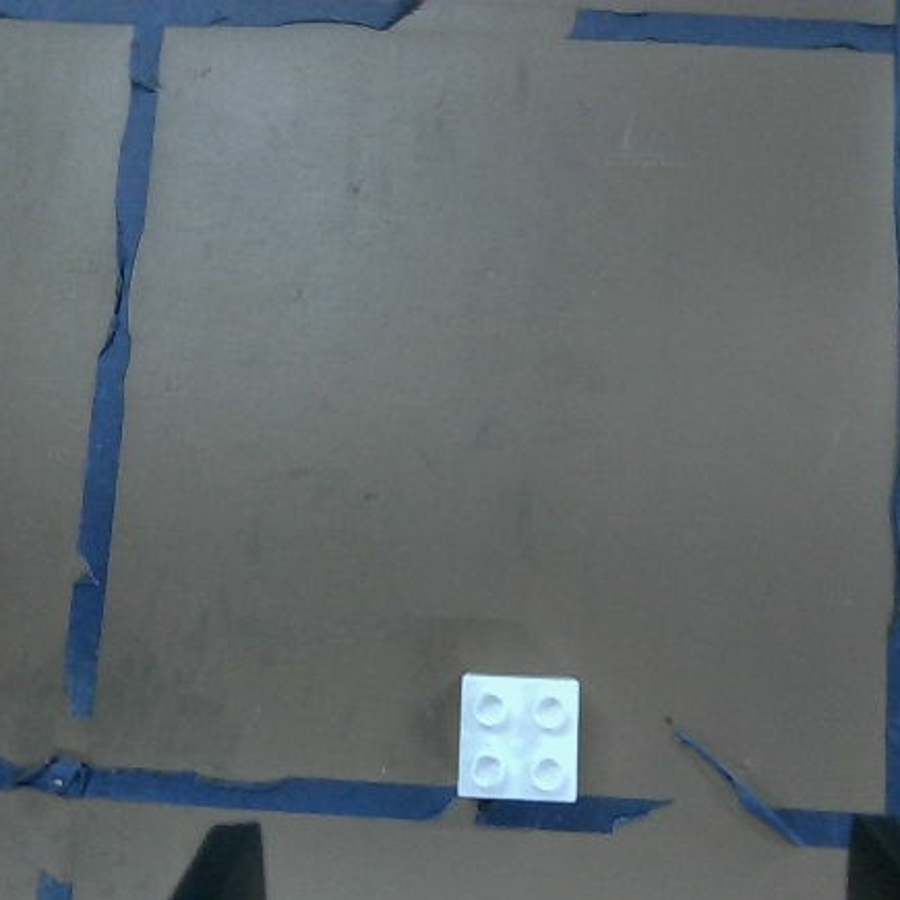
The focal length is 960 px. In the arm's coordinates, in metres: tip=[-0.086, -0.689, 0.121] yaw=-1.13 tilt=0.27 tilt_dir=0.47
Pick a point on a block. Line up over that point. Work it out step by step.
Block: pixel (520, 718)
Where the gripper would land: (531, 770)
Error right in the image ≈ -0.003 m
Error up in the image ≈ 0.013 m
Image right, in the arm's axes = (cos(yaw), sin(yaw)) = (cos(-1.13), sin(-1.13)) = (0.427, -0.904)
Image up, in the arm's axes = (-sin(yaw), cos(yaw)) = (0.904, 0.427)
Move = error right × image right + error up × image up = -0.003 × (0.427, -0.904) + 0.013 × (0.904, 0.427) = (0.010, 0.008) m
Target = tip + move = (-0.086, -0.689) + (0.010, 0.008) = (-0.076, -0.681) m
Length of the move = √(0.010² + 0.008²) = 0.013 m
Lined up to begin with (within 0.02 m)? 0.013 < 0.02, so yes
